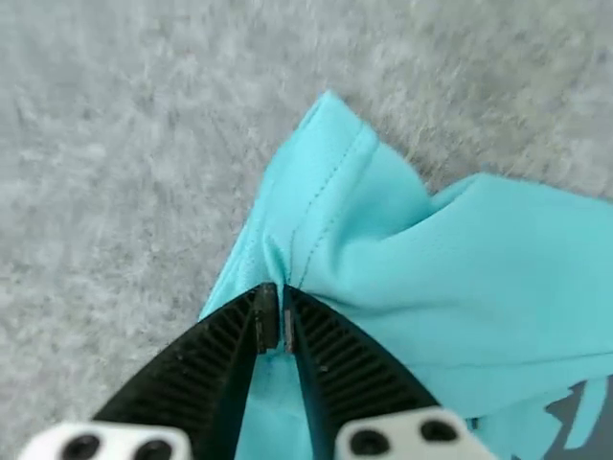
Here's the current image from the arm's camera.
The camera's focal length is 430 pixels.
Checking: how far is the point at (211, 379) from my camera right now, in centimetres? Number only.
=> 9.1
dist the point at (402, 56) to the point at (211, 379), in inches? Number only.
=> 4.1
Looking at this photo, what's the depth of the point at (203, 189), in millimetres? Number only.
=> 125
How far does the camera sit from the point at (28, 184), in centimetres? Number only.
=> 11.8
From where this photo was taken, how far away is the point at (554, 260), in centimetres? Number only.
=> 13.2
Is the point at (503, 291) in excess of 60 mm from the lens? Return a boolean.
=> True
